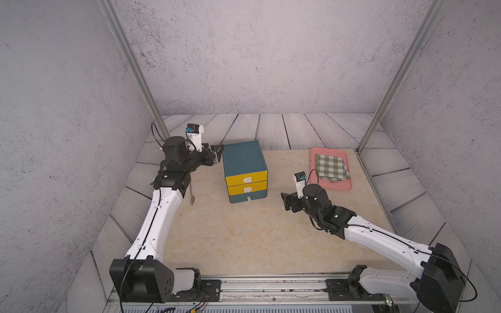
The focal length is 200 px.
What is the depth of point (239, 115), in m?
1.089
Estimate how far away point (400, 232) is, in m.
0.937
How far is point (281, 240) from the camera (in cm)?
87.5
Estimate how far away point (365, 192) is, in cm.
103.8
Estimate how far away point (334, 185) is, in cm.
105.6
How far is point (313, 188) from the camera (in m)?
0.614
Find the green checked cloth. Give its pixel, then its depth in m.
(330, 168), 1.127 m
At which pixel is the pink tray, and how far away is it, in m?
(329, 166), 1.139 m
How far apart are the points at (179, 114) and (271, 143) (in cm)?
55.7
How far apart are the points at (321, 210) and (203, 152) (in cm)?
41.8
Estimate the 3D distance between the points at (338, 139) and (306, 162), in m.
0.258
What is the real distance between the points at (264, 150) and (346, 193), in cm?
53.1
